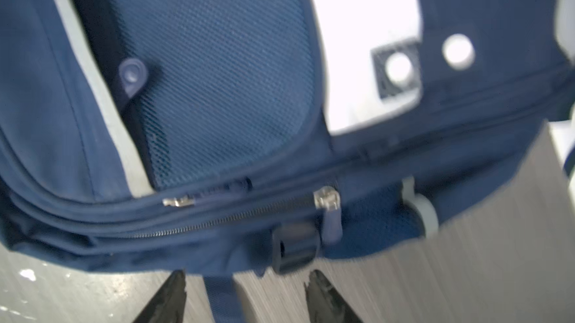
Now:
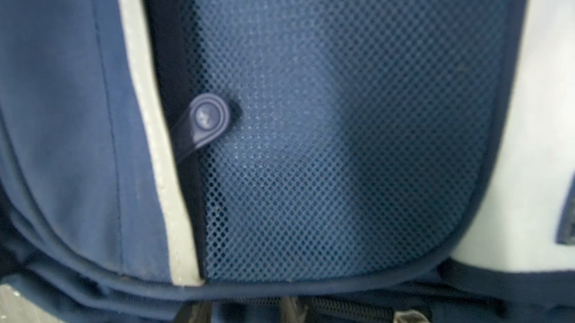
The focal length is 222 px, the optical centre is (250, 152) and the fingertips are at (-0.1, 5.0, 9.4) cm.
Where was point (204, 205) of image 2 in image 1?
[145, 138]
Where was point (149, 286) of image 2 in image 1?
[116, 203]
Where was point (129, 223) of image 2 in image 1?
[94, 165]
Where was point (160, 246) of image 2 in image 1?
[118, 170]
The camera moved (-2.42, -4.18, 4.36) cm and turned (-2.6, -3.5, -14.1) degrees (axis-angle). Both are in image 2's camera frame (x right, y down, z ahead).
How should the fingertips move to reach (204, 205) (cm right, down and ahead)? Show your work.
Same point in image 1: (145, 138)
Lens distortion: small
Without the rotation = (145, 138) rotated by (2.6, 3.5, 14.1) degrees = (168, 105)
Shift in y = 105 − 205 = -100 px
Pixels from centre = 105 − 152 = -47 px
Depth = (focal length × move down − pixels from centre × move ahead) / shift = (222 × (-4.18) − (-47) × 4.36) / (-100) = (-927.96 − (-204.92)) / (-100) = -723.04 / (-100) = 7.2 cm
Right of the camera = (x − centre x) × depth / focal length = (204 − 250) × 7.2 / 222 = -1.5 cm
Down from the camera = (y − centre y) × depth / focal length = (205 − 152) × 7.2 / 222 = 1.7 cm
Offset = (right, down, depth) − fingertips = (-1.5, 1.7, 7.2) − (-0.1, 5.0, 9.4) = (-1.4, -3.3, -2.2) cm
Between the fingers? no
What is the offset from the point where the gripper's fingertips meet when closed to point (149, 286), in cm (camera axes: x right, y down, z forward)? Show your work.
Same point in image 1: (116, 203)
Lens distortion: small
Without the rotation = (116, 203) rotated by (2.6, 3.5, 14.1) degrees = (128, 160)
Shift in y = 160 − 286 = -126 px
Pixels from centre = 160 − 152 = 8 px
Depth = (focal length × move down − pixels from centre × move ahead) / shift = (222 × (-4.18) − 8 × 4.36) / (-126) = (-927.96 − 34.88) / (-126) = -962.84 / (-126) = 7.6 cm
Right of the camera ≈ -3.5 cm
Down from the camera ≈ 4.3 cm
Offset = (right, down, depth) − fingertips = (-3.5, 4.3, 7.6) − (-0.1, 5.0, 9.4) = (-3.4, -0.7, -1.8) cm
Between the fingers? maybe
